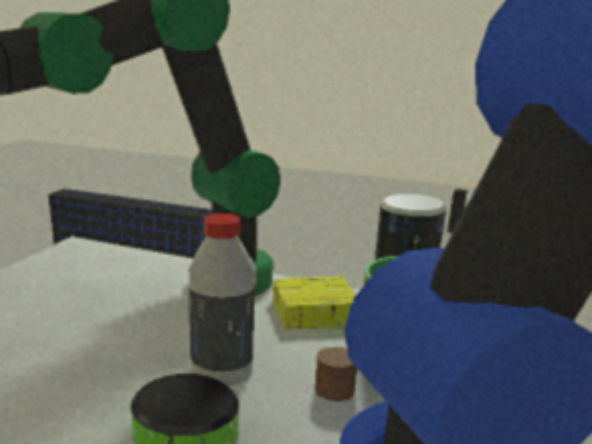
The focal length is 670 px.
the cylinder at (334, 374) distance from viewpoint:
56 cm.
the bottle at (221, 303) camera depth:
56 cm.
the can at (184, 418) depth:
47 cm.
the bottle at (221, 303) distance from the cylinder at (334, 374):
11 cm.
